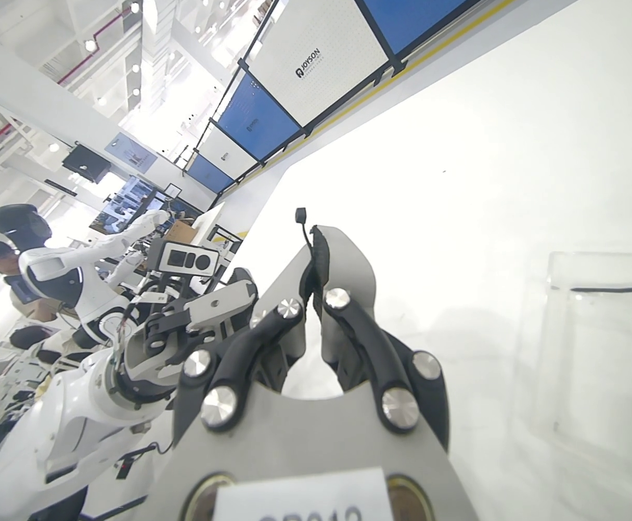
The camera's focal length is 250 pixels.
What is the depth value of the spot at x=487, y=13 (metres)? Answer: Around 1.403 metres.
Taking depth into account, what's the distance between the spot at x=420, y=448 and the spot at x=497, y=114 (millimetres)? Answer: Best guess: 341 millimetres.
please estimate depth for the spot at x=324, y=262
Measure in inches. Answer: It's 4.3 inches away.
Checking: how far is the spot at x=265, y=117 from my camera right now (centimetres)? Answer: I'd estimate 301.2 centimetres.
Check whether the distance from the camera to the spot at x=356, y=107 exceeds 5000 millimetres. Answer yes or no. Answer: no
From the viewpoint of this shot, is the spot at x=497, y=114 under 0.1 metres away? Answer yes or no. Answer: no
